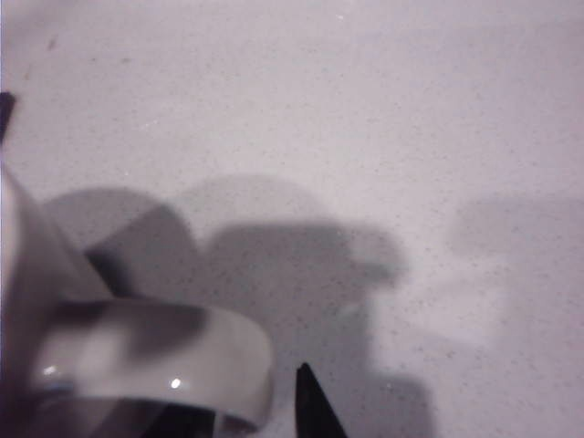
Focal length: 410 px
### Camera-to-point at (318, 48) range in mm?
approx. 241 mm

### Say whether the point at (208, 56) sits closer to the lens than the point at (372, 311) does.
nope

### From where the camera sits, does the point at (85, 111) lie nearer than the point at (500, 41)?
yep

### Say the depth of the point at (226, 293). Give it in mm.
approx. 160 mm

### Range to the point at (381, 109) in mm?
approx. 214 mm

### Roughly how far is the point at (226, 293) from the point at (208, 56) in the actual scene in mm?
approx. 144 mm

